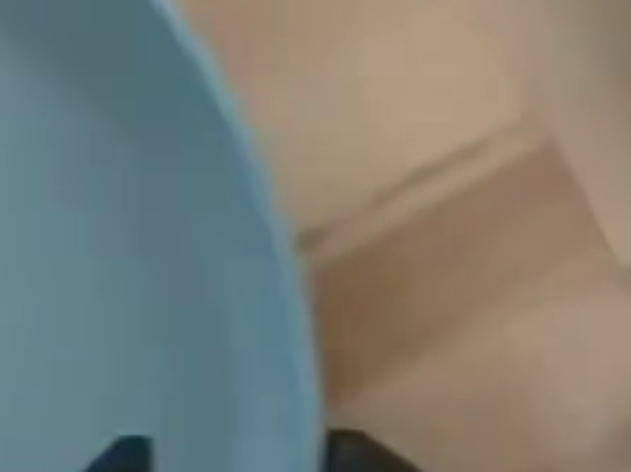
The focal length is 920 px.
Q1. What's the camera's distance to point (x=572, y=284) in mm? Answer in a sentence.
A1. The distance between the lens and point (x=572, y=284) is 129 millimeters.

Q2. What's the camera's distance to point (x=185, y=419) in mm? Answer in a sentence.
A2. The distance between the lens and point (x=185, y=419) is 127 millimeters.

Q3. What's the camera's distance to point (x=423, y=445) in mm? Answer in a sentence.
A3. The distance between the lens and point (x=423, y=445) is 127 millimeters.

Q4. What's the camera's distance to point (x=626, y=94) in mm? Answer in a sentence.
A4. The distance between the lens and point (x=626, y=94) is 132 millimeters.

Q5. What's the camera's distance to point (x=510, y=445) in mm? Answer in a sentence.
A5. The distance between the lens and point (x=510, y=445) is 127 millimeters.

